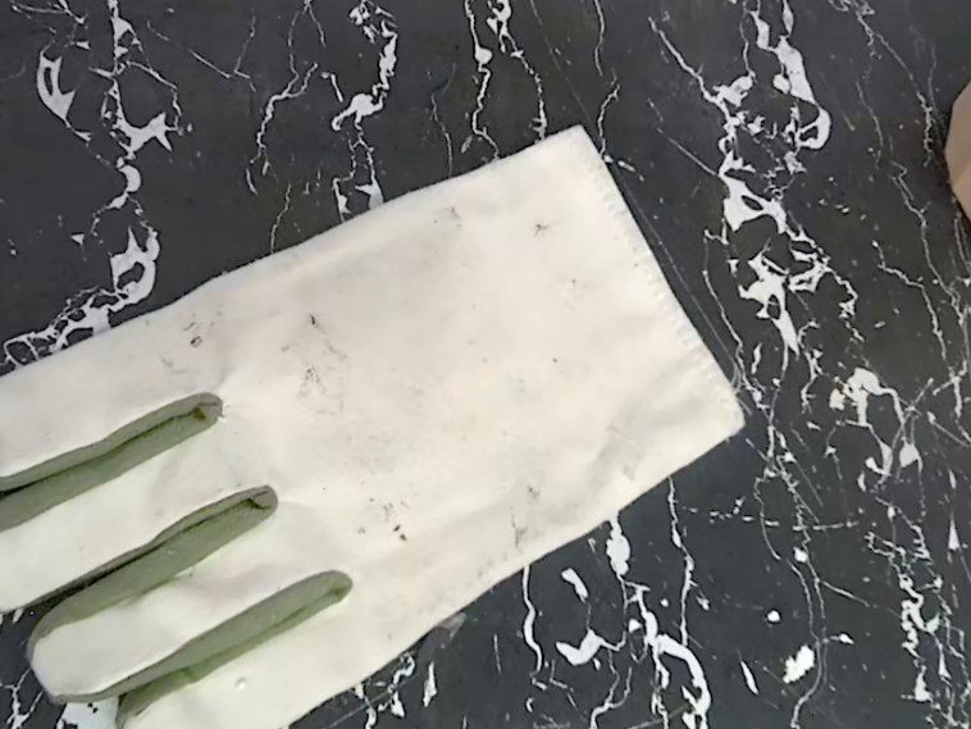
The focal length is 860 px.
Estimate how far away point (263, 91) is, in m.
0.336
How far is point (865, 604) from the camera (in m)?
0.318
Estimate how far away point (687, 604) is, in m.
0.307
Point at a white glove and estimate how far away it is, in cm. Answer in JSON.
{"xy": [295, 460], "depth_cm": 28.8}
